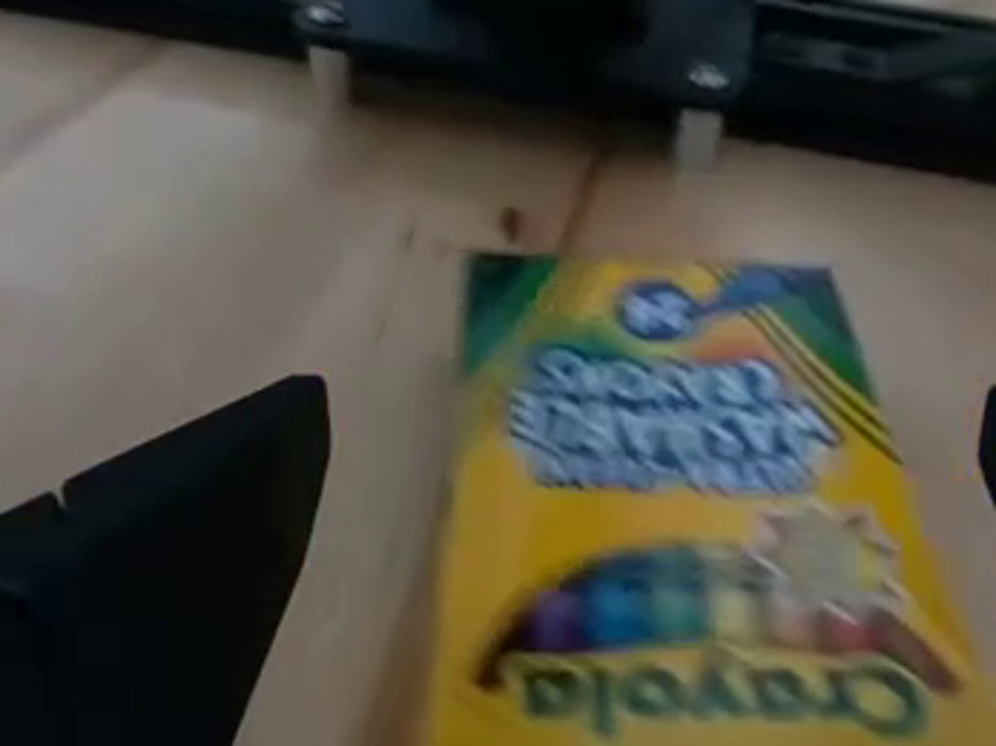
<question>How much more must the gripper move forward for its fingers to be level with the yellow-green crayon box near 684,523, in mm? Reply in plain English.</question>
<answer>The remaining forward travel before the fingers are even with the yellow-green crayon box near 684,523 is 18 millimeters.</answer>
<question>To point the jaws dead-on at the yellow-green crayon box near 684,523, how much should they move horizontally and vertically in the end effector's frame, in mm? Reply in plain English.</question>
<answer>To line the gripper up with the yellow-green crayon box near 684,523 in its own frame, it should move 4 millimeters right and 25 millimeters down.</answer>
